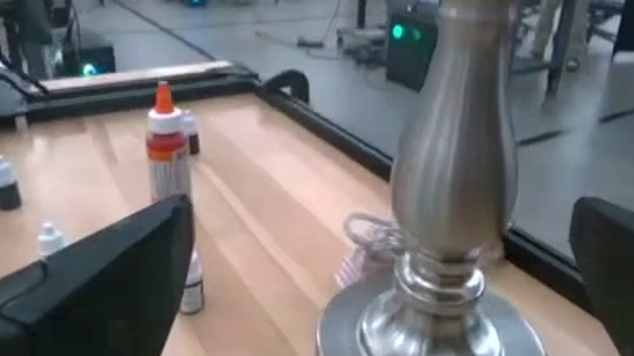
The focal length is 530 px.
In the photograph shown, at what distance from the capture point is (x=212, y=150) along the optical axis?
60.4 centimetres

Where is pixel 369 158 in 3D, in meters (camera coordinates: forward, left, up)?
(0.567, -0.057, 0.022)

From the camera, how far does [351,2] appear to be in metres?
4.63

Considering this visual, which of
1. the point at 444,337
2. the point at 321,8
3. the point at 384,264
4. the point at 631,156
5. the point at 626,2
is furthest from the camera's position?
the point at 321,8

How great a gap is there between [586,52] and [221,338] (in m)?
4.90

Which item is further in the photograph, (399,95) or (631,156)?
(399,95)

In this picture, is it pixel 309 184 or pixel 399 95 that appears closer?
pixel 309 184

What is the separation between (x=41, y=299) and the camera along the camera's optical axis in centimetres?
6.7

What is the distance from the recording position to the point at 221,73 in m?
0.82

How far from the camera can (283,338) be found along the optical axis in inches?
13.61

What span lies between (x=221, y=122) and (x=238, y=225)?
0.803 feet

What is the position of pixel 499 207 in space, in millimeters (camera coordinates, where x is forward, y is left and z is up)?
(239, -83, -13)

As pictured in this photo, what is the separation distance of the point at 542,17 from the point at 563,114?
0.76 meters

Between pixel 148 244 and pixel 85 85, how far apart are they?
2.397ft

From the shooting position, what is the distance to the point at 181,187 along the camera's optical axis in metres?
0.46

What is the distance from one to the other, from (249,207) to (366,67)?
3.49 m

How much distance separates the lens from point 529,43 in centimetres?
368.1

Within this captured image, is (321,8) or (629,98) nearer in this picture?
(629,98)

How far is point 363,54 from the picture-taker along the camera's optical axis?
3.87m

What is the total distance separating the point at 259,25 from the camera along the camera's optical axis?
179.80 inches

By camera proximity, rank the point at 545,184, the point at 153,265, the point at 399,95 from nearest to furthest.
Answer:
1. the point at 153,265
2. the point at 545,184
3. the point at 399,95

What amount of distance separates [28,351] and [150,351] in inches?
1.24

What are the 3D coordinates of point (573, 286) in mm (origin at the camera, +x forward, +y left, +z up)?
(376, -183, -77)
